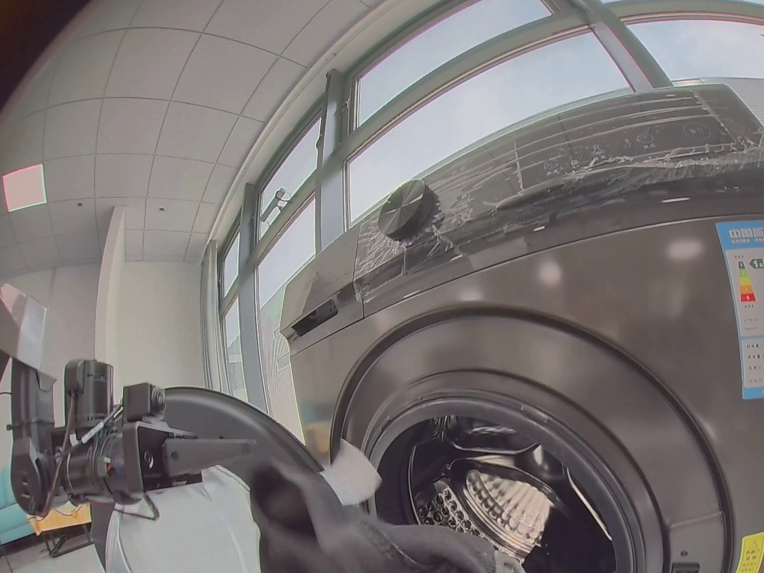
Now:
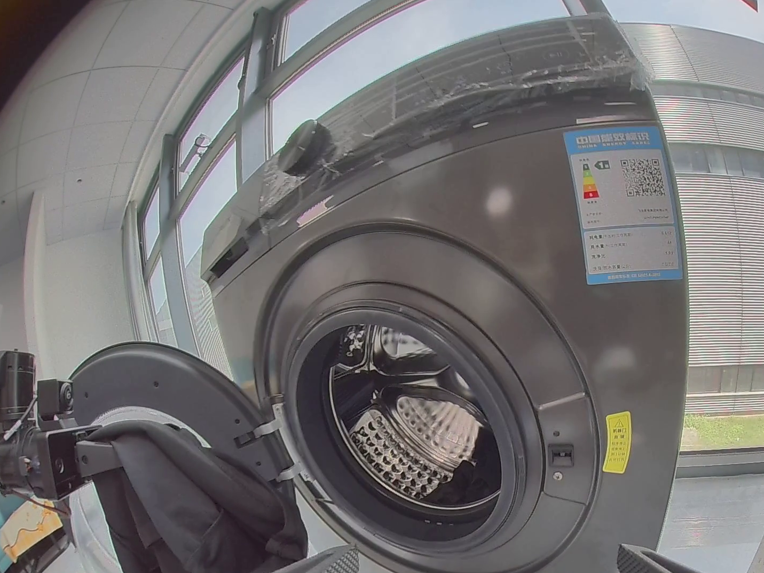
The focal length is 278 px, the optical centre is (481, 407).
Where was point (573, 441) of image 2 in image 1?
[700, 561]
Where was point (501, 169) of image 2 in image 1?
[653, 260]
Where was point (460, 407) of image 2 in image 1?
[537, 489]
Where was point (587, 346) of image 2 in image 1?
[732, 464]
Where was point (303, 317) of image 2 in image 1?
[397, 395]
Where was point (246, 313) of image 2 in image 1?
[329, 378]
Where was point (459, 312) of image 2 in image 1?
[590, 417]
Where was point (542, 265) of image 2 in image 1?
[694, 374]
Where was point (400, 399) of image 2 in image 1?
[471, 474]
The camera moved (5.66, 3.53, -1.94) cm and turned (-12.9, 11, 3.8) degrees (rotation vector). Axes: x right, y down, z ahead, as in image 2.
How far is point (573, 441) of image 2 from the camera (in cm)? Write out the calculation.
Match in image 1: (700, 561)
Lens distortion: too large to triangulate
Estimated depth ≈ 22.5 cm
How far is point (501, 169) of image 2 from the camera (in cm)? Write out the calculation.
Match in image 1: (653, 260)
Lens distortion: too large to triangulate
Estimated depth ≈ 15.5 cm
